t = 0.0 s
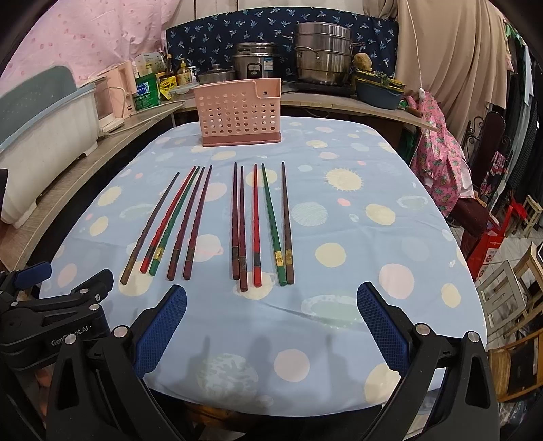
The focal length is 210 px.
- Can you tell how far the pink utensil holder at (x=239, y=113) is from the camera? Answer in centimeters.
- 39.4 centimetres.
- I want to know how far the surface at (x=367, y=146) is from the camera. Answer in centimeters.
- 43.6 centimetres.
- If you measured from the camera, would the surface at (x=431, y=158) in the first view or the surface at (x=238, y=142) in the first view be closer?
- The surface at (x=238, y=142) in the first view.
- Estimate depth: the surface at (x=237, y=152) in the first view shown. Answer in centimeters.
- 40.8 centimetres.
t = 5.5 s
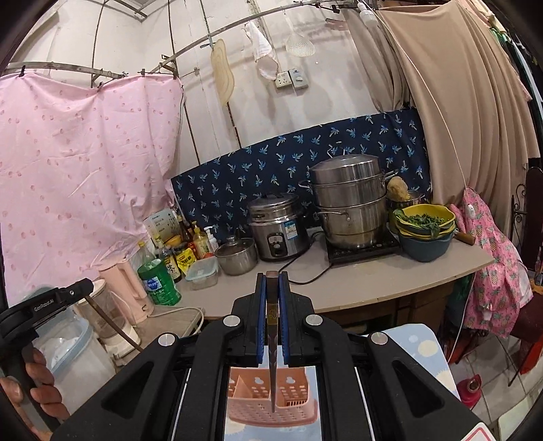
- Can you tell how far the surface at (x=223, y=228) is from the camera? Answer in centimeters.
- 125.6 centimetres.
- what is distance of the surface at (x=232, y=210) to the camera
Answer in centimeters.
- 119.2 centimetres.
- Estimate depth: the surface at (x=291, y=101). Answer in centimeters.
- 100.2 centimetres.
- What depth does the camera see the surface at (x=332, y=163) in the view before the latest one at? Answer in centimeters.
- 37.1 centimetres.
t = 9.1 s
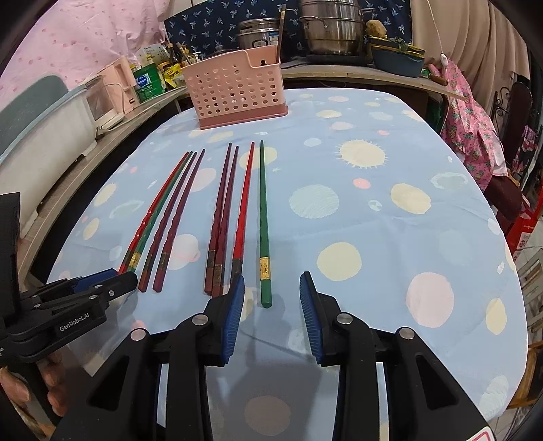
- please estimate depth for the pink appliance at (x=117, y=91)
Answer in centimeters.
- 49.8 centimetres.
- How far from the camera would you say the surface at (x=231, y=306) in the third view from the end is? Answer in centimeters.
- 19.0 centimetres.
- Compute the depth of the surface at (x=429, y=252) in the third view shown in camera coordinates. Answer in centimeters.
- 14.3 centimetres.
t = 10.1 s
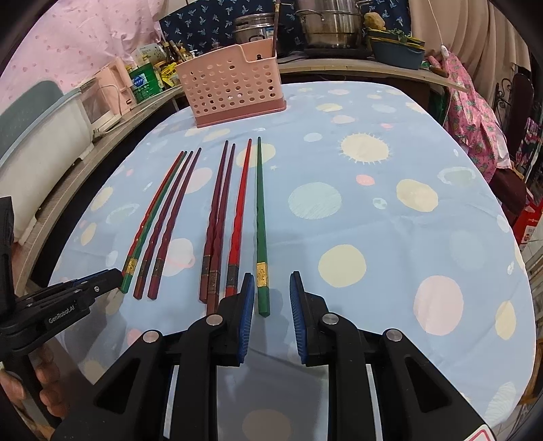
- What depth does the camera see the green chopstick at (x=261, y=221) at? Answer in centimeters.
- 18.5 centimetres.
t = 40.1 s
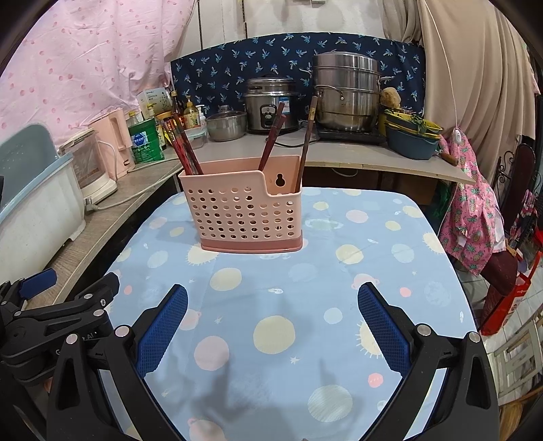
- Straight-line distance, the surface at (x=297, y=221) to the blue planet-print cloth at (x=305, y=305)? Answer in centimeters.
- 12.9 centimetres.
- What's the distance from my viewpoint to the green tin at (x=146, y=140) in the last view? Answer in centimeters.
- 63.9 centimetres.
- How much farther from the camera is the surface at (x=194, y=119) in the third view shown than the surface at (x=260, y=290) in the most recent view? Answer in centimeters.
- 15.9 centimetres.
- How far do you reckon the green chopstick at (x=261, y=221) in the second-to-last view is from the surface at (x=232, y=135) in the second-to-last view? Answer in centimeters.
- 19.6 centimetres.
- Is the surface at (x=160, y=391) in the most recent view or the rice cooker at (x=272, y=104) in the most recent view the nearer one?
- The surface at (x=160, y=391) in the most recent view.
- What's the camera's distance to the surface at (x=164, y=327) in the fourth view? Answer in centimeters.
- 14.0 centimetres.
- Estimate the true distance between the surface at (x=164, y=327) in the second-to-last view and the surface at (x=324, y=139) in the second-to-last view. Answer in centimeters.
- 27.3 centimetres.
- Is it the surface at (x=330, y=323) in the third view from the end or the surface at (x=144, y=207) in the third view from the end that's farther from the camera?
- The surface at (x=144, y=207) in the third view from the end.
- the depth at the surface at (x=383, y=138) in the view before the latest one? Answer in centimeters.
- 23.4 centimetres.
